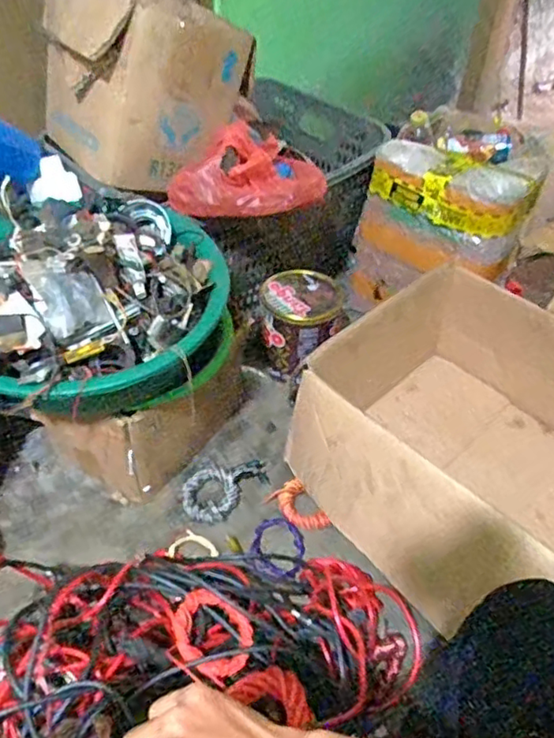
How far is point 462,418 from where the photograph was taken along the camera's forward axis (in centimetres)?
100.1

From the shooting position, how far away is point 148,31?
79.8 centimetres

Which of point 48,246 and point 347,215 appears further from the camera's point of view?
point 347,215

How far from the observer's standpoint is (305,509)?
35.03 inches

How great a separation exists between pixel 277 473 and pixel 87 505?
299 mm

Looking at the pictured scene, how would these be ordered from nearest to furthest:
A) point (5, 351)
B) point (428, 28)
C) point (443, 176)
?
point (5, 351), point (443, 176), point (428, 28)

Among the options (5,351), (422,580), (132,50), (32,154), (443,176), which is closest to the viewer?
(5,351)

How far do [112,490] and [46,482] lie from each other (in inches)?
4.31

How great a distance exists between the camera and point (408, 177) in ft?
3.41

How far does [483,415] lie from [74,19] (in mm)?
865

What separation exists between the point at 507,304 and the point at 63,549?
2.557ft

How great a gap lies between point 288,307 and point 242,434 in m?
0.23

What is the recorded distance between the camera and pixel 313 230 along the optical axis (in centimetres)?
113.1

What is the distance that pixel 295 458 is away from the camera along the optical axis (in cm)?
87.6

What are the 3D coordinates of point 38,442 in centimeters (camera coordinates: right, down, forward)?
(-39.3, 12.2, 97.7)

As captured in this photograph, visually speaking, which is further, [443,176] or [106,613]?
[443,176]

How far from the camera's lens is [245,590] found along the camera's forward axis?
711 millimetres

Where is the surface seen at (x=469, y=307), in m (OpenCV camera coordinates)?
(0.333, -0.106, 1.023)

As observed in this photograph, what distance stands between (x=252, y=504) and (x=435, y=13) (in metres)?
1.23

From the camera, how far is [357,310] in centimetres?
119.0

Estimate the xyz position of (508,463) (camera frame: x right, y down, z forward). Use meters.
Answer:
(0.368, 0.150, 0.941)

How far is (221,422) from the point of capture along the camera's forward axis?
3.317 feet

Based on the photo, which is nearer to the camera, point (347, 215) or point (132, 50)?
point (132, 50)
